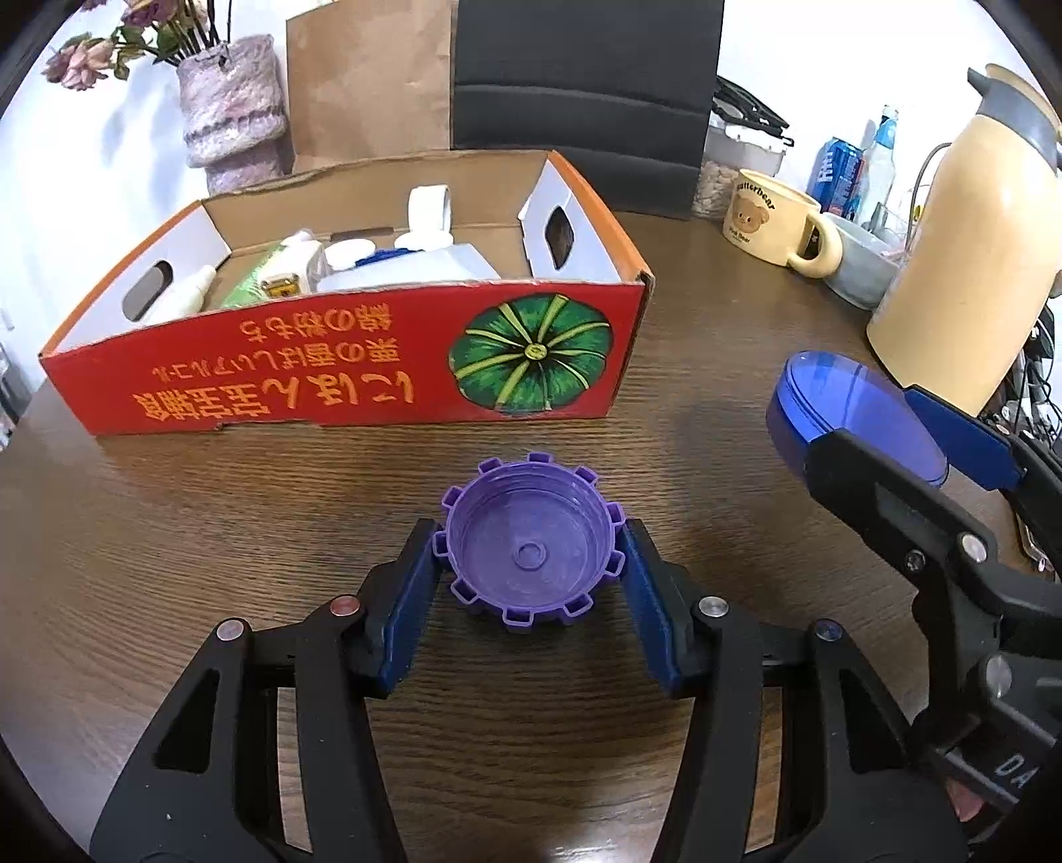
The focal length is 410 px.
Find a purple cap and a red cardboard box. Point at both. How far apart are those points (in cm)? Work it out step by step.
Purple cap: pixel (529, 538), depth ~ 12.3 cm
Red cardboard box: pixel (539, 340), depth ~ 14.2 cm
Gap in the image plane ~ 6.5 cm
Depth gap = 14.2 - 12.3 = 1.9 cm
Distance = sqrt(gap in the image plane**2 + depth gap**2) = sqrt(6.5**2 + 1.9**2) = 6.8 cm
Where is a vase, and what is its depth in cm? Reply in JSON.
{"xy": [237, 133], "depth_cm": 27.0}
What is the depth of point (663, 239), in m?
0.335
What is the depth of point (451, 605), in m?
0.123
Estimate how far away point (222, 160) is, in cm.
28.8
